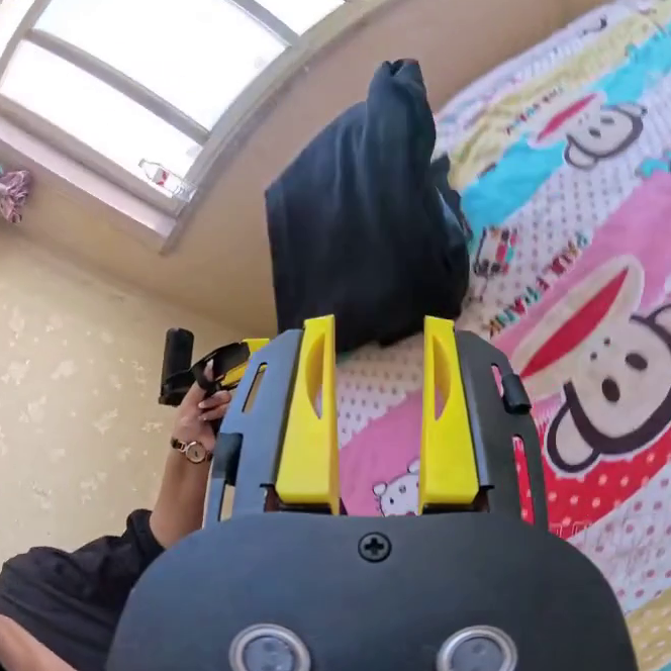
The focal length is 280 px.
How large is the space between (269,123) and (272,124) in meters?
0.010

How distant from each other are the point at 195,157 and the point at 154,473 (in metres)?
1.095

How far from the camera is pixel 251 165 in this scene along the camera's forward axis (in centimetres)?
83.7

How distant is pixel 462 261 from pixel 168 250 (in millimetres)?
1088

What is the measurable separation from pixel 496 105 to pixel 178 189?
1.018m

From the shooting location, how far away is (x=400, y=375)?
33.7 centimetres

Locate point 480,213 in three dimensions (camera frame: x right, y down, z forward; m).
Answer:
(0.197, -0.169, 0.337)

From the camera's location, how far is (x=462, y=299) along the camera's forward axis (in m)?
0.314

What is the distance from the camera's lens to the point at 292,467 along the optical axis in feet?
0.218

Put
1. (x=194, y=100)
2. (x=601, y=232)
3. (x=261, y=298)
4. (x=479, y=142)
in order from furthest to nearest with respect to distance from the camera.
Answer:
(x=261, y=298), (x=194, y=100), (x=479, y=142), (x=601, y=232)

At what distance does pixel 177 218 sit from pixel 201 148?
0.284 m

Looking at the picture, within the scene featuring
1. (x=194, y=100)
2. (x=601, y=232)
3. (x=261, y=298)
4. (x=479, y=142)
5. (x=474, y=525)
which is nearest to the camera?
(x=474, y=525)

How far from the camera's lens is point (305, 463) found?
6.7 cm

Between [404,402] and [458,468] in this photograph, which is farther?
[404,402]

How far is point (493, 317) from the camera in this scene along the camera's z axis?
282 millimetres

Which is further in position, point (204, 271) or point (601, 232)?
point (204, 271)

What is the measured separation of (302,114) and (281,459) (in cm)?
99.6

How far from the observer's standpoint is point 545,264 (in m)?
0.256

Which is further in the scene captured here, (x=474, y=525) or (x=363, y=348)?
(x=363, y=348)

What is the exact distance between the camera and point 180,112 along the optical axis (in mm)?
770

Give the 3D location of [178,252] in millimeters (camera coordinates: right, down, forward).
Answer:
(-630, -322, 1018)

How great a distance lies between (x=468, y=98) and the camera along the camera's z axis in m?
0.420

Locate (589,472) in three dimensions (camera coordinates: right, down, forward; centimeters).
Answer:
(20.7, 11.7, 15.9)
